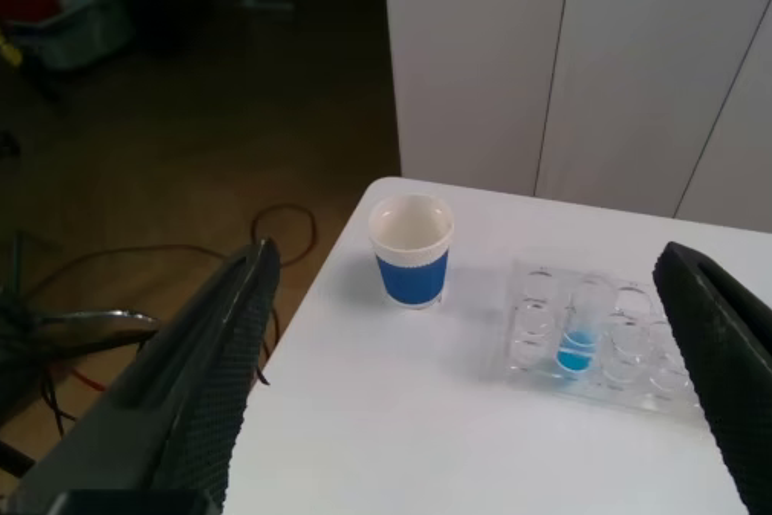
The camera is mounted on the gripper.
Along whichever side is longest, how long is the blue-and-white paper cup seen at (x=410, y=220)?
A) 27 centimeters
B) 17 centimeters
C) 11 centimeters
C
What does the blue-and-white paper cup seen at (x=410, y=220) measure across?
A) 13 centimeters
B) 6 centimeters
B
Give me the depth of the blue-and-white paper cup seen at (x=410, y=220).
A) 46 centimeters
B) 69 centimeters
A
